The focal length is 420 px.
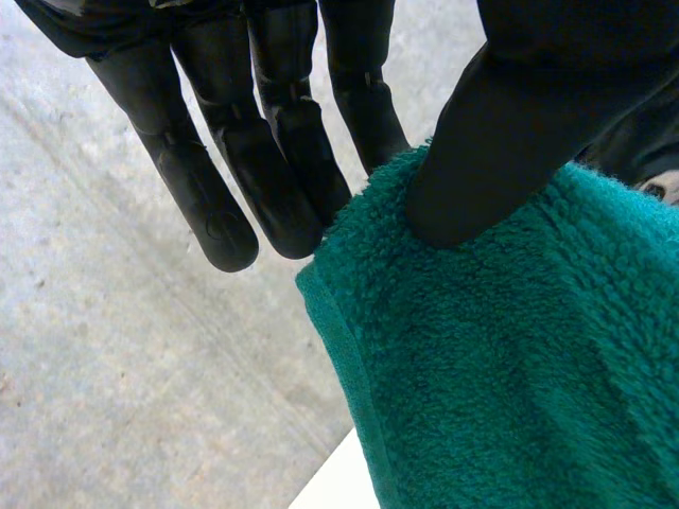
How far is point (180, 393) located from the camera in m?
0.620

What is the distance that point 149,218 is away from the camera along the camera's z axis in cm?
66.3

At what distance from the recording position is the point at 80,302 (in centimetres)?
59.7

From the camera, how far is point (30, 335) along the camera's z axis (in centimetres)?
56.4

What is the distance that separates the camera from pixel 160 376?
0.615 m

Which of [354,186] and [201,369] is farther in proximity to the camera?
[354,186]

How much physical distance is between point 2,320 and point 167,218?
25.7 centimetres

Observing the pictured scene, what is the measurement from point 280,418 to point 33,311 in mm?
389

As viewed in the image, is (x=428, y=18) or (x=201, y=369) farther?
(x=428, y=18)

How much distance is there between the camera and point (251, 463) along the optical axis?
634 mm

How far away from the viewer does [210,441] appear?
61.9cm

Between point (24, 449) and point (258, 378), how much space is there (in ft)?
1.022

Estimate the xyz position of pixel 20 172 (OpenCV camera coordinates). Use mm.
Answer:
(-471, -126, 607)

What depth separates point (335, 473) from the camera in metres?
0.617

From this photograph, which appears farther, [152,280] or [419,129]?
[419,129]

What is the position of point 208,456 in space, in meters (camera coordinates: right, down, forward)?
(-0.196, 0.295, 0.613)

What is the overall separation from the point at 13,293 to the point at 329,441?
1.694 ft

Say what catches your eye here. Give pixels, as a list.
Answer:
- towel [499, 370]
